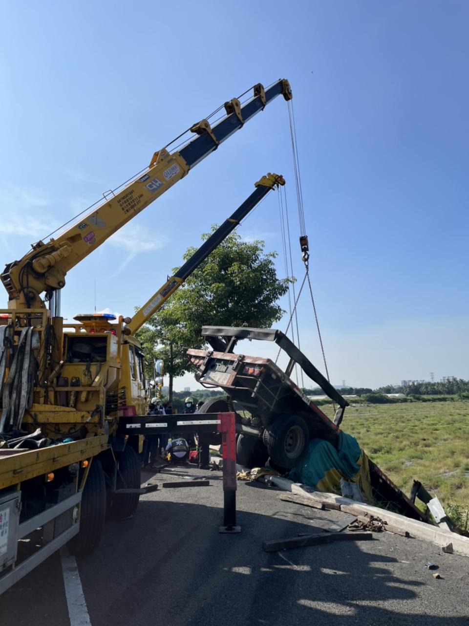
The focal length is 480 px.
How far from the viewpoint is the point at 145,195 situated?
9.98 meters

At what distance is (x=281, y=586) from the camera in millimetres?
4844

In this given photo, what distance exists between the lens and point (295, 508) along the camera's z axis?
8.29 meters

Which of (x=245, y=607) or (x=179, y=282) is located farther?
(x=179, y=282)

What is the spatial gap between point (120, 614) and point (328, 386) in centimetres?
808

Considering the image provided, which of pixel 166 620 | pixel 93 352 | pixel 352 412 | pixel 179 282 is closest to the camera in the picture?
pixel 166 620

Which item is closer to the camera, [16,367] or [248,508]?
[16,367]

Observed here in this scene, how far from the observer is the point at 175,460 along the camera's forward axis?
1313 cm

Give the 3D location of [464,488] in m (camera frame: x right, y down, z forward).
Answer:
(6.73, 5.13, 14.11)

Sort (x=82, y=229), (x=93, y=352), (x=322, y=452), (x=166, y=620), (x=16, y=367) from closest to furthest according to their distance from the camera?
1. (x=166, y=620)
2. (x=16, y=367)
3. (x=93, y=352)
4. (x=82, y=229)
5. (x=322, y=452)

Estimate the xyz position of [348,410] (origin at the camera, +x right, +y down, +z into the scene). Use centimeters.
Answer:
(1516, 1298, 6412)

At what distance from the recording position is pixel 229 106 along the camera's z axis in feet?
41.7

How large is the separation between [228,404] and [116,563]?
5.83 meters

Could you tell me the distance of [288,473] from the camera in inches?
415

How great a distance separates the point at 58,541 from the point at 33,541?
1.11 metres

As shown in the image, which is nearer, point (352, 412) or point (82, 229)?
point (82, 229)

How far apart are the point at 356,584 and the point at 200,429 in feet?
9.38

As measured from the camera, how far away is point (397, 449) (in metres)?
23.9

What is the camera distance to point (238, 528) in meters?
6.76

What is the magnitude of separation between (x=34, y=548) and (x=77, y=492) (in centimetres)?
65

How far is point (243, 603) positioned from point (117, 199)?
7.34 m

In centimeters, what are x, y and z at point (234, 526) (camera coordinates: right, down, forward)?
(0, 300, 679)

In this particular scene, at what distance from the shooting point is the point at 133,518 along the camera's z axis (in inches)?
296
